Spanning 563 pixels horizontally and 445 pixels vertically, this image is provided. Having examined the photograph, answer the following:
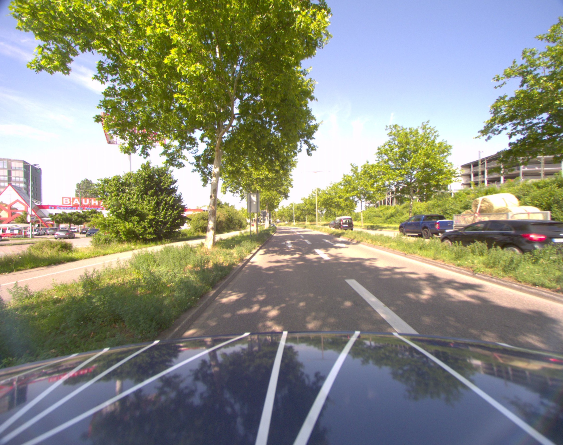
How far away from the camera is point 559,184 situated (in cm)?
2341

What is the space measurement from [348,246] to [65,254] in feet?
48.7

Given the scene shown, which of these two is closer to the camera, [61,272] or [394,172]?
[61,272]

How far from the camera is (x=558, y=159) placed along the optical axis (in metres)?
12.9

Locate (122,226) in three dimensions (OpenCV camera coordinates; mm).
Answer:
(-10254, 278, 14072)

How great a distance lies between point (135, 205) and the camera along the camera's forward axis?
1539cm

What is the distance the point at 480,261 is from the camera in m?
6.64

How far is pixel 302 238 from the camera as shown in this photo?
19.8 metres

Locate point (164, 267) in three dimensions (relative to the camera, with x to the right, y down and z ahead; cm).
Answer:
(-372, 142, 688)

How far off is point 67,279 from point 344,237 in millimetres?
15659

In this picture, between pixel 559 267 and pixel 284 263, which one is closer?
pixel 559 267

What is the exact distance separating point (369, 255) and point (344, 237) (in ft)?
24.9

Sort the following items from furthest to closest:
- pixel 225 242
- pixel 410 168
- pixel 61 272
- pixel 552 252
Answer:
1. pixel 410 168
2. pixel 225 242
3. pixel 61 272
4. pixel 552 252

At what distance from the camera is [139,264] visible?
604 cm

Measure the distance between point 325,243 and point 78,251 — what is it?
45.4 ft

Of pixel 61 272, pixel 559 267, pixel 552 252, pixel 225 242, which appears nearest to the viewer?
pixel 559 267

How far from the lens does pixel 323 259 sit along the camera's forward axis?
347 inches

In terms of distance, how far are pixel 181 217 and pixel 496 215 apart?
68.9 ft

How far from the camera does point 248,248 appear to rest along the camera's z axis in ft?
34.7

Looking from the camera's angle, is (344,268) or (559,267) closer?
(559,267)

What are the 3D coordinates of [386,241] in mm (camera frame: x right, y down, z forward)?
(5450, 990, 10952)

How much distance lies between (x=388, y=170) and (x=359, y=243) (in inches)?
600

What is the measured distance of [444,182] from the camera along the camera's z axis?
67.9ft
